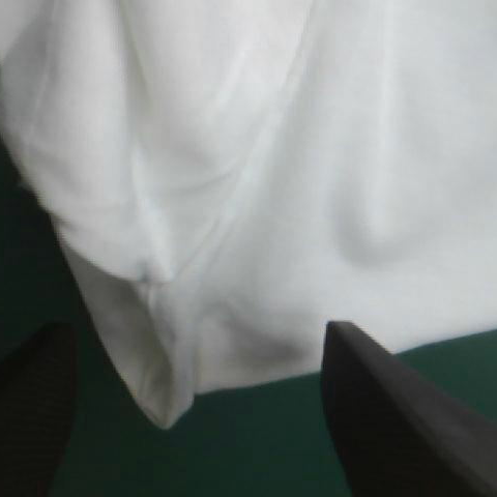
What's the along-axis gap between the gripper tips and the white cloth near (255, 171)? [inches]
Answer: 0.7 inches.
Need to know: does aligning with the white cloth near (255, 171) require a leftward move of the jaws?
1: Yes
2: No
Answer: 2
